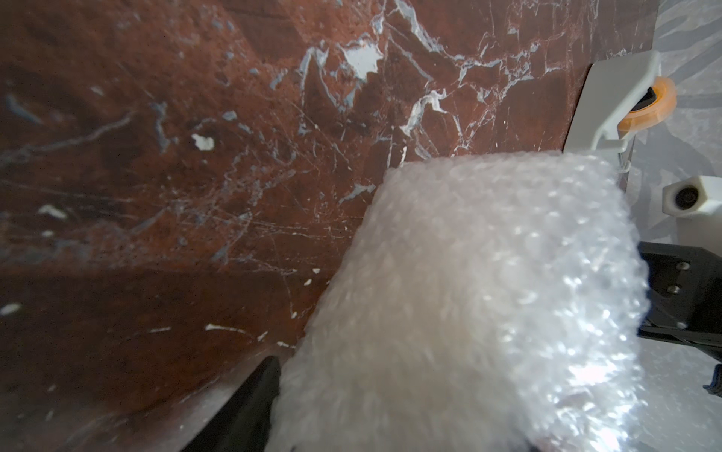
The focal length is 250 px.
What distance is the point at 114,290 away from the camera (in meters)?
0.078

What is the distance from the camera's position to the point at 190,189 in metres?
0.086

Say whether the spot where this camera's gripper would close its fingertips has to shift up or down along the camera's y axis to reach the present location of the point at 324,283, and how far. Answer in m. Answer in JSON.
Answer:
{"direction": "up", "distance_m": 0.024}

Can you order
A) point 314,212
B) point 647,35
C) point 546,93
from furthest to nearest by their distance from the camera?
point 647,35 > point 546,93 > point 314,212

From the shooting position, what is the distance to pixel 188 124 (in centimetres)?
8.3

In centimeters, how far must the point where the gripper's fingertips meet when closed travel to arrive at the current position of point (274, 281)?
4.6

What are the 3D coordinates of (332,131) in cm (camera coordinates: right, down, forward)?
(-1.2, -3.9, 11.3)

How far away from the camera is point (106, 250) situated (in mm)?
76

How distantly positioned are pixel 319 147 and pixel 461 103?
0.105m

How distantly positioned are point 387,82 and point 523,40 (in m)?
0.147

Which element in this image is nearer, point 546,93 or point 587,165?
point 587,165

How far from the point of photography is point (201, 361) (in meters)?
0.094

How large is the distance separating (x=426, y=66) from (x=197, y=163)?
0.407 feet

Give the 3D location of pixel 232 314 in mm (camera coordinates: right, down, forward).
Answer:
(-49, 33, 98)

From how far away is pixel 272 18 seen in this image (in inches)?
3.68

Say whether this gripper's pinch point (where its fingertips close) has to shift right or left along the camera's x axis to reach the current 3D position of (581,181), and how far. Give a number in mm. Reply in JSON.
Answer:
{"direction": "right", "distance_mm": 67}

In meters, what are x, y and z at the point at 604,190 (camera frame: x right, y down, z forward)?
(0.074, -0.009, 0.076)

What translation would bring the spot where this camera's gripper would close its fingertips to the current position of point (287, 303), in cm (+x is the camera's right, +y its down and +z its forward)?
(-3.1, -1.8, 1.5)

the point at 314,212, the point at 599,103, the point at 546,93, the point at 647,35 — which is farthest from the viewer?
the point at 647,35

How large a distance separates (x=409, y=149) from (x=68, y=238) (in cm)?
13.7

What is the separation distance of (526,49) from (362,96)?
0.167 meters

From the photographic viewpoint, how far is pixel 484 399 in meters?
0.051

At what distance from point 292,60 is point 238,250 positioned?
7.2 cm

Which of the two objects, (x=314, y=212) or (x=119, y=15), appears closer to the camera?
(x=119, y=15)

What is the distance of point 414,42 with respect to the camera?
13.3 centimetres

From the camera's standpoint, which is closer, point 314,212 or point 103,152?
point 103,152

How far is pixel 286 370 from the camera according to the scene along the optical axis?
0.092 m
